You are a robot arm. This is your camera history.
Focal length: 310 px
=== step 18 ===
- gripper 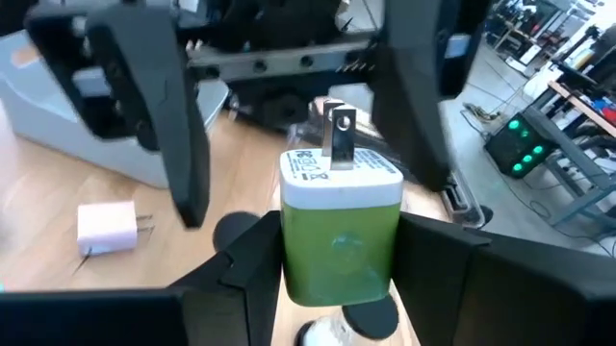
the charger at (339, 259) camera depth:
8.3 cm
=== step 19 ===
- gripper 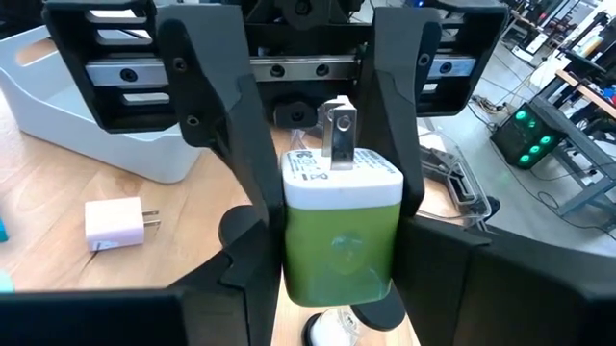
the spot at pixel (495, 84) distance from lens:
433.8 cm
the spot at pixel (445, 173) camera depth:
58.7 cm
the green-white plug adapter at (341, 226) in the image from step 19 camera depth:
8.0 cm
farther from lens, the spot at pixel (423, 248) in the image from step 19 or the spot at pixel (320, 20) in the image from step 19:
the spot at pixel (320, 20) in the image from step 19
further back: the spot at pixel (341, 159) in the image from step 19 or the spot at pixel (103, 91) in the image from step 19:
the spot at pixel (103, 91) in the image from step 19
